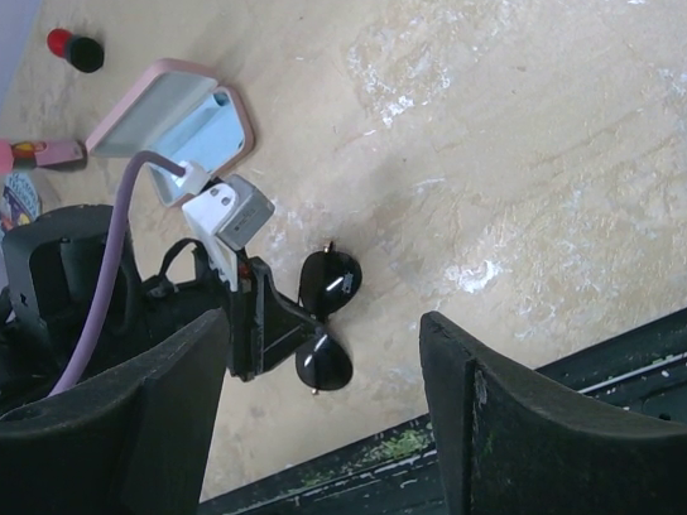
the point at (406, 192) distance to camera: 40.5 cm
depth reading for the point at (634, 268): 31.9 cm
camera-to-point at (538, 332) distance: 36.1 cm
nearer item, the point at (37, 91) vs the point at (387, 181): the point at (387, 181)
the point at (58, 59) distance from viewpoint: 67.4 cm
